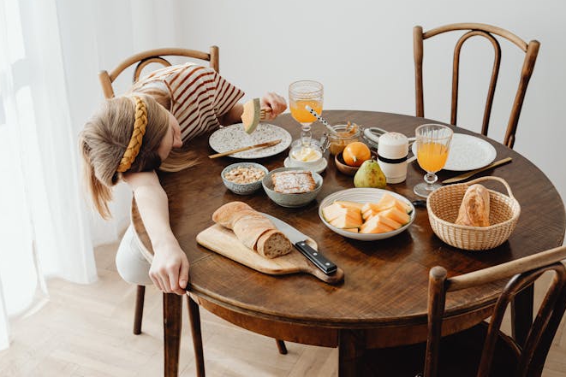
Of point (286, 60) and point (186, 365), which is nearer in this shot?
point (186, 365)

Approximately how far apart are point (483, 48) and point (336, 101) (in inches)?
27.8

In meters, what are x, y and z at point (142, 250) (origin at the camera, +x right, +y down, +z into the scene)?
(-0.31, 0.14, 1.37)

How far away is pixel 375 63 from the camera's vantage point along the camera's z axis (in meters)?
2.74

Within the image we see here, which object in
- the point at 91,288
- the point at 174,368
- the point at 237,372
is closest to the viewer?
the point at 174,368

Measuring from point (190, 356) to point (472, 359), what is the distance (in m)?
1.09

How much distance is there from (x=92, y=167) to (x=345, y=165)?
66 centimetres

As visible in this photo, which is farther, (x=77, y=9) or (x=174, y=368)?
(x=77, y=9)

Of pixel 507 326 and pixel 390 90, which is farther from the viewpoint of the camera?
pixel 390 90

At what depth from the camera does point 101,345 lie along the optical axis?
7.29 ft

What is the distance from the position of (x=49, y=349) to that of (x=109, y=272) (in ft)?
1.59

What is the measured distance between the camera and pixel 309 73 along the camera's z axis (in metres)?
2.90

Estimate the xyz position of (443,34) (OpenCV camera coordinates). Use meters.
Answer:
(0.67, -0.64, 2.54)

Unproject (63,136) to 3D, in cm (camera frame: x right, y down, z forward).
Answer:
(-86, -21, 240)

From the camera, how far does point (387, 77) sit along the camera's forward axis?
273cm

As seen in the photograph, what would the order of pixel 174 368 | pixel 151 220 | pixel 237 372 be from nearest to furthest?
pixel 151 220 → pixel 174 368 → pixel 237 372

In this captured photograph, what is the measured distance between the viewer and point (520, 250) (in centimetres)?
130

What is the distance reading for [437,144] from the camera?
1.48m

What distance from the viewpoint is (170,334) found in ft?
5.22

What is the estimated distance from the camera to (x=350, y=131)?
70.3 inches

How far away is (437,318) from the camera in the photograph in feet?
3.48

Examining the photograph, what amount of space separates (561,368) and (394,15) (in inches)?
59.9

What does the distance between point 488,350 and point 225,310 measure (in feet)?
1.68
